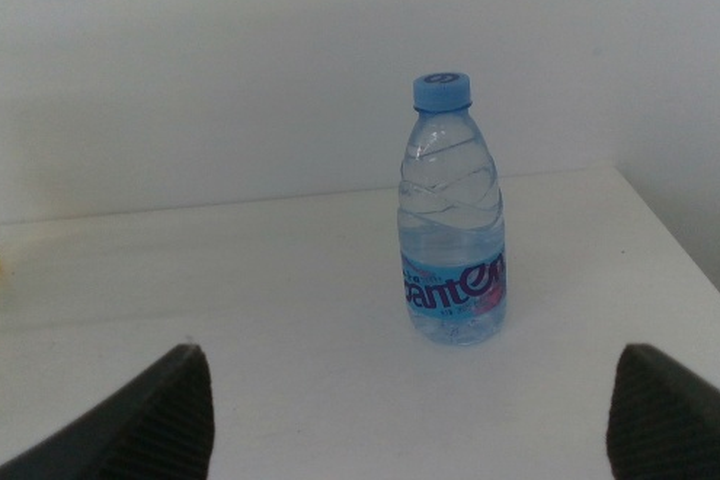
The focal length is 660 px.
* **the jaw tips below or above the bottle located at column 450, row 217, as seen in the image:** Below.
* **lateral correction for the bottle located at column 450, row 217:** Right by 3 cm.
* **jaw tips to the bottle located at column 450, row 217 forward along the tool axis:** 25 cm.
